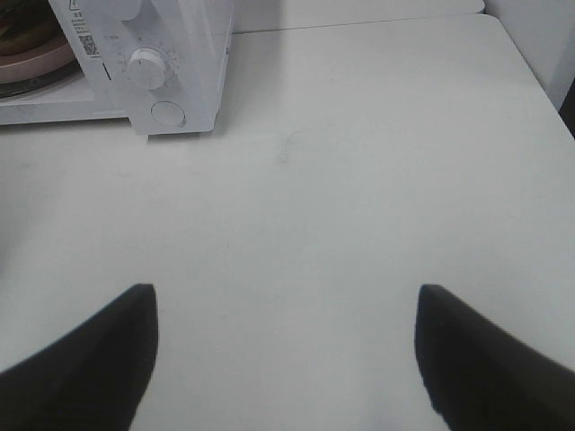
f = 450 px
Comparing the spot at pixel (428, 101) and the spot at pixel (243, 214), the more distant object is the spot at pixel (428, 101).
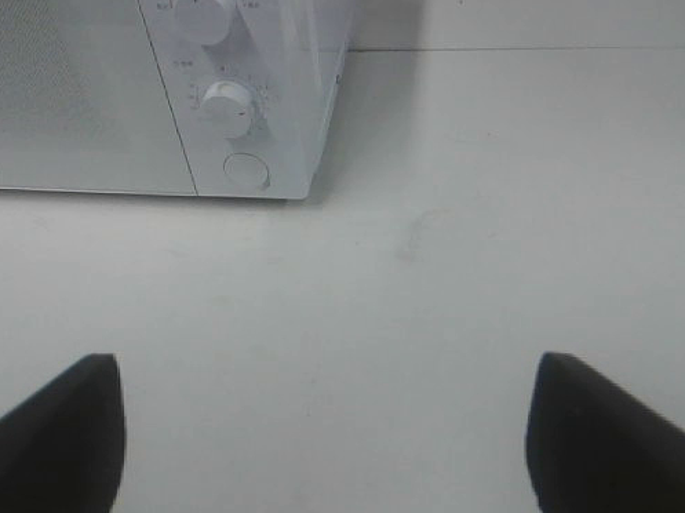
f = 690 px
Comparing the spot at pixel (367, 4) and the spot at pixel (472, 373), the more distant object is the spot at pixel (367, 4).
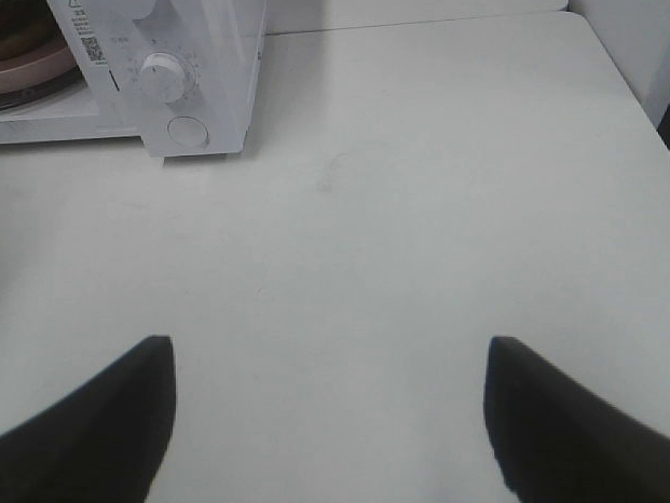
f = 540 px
Comparing the spot at pixel (212, 339) and the spot at pixel (270, 487), the more distant object is the spot at pixel (212, 339).
